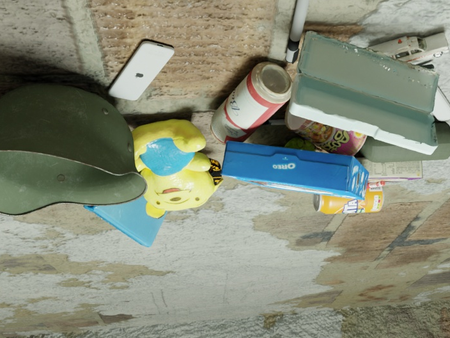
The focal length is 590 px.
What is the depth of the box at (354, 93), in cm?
77.0
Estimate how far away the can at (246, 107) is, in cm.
88.3
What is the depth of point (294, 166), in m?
0.93
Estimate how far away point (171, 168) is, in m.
0.96
